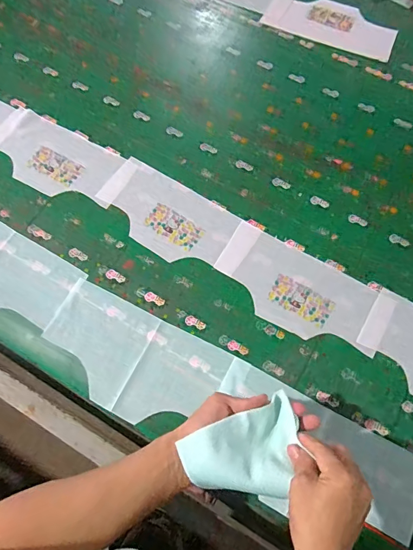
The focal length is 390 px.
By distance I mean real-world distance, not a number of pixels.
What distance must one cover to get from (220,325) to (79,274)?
24.6 cm

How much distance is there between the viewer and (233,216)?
2.232 feet

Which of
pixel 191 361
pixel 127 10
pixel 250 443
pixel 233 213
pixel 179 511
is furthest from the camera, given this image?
pixel 127 10

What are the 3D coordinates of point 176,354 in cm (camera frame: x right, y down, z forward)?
(-4.5, 12.2, 59.3)

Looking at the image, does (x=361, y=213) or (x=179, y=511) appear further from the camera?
(x=361, y=213)

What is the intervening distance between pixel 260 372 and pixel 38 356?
13.35 inches

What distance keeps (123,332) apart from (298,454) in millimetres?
306

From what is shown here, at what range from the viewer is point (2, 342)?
0.605 meters

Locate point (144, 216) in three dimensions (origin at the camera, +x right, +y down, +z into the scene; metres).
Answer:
(-0.108, -0.103, 0.682)

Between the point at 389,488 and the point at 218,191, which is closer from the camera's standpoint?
the point at 389,488

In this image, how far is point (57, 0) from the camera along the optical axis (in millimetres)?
865

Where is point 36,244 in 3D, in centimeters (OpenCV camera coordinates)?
(-28.9, -5.2, 66.0)

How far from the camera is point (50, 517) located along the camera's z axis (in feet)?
1.222

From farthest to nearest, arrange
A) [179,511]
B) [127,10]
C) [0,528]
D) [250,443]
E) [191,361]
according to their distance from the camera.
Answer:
[127,10]
[191,361]
[179,511]
[250,443]
[0,528]

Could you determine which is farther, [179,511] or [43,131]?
[43,131]

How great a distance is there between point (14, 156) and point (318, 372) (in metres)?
0.655

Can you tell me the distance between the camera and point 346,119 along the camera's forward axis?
76.6 centimetres

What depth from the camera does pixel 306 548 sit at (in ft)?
1.190

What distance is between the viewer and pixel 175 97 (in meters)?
0.783

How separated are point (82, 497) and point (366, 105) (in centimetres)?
80.9

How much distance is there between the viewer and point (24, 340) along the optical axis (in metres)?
0.600

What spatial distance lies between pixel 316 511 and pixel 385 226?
48.3 centimetres

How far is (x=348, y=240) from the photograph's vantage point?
667 mm
